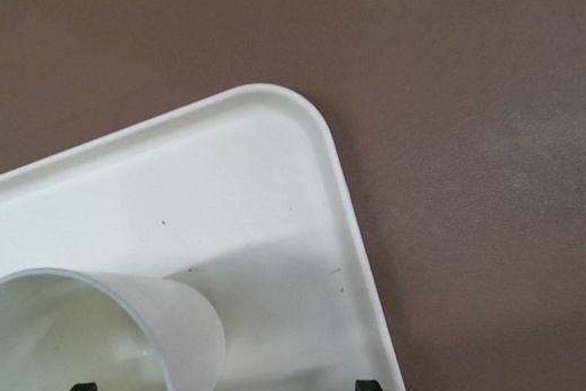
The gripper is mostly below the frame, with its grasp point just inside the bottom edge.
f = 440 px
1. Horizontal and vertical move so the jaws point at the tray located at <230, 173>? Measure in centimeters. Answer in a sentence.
Correction is 0 cm right and 8 cm up.
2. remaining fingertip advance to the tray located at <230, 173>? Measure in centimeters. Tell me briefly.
Approx. 4 cm.
